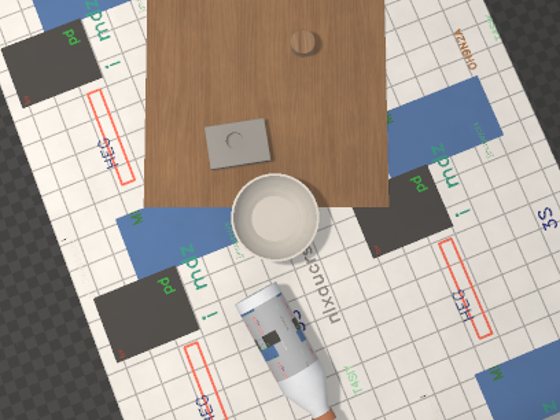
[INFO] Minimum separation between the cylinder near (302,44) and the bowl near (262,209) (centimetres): 17
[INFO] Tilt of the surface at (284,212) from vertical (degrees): 90
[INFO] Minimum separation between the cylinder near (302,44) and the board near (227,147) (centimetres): 10
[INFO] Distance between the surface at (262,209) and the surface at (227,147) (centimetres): 10
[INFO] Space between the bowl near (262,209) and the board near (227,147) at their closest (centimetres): 3
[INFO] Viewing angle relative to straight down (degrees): 4
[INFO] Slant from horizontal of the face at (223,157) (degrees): 0
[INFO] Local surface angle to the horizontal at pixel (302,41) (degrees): 0
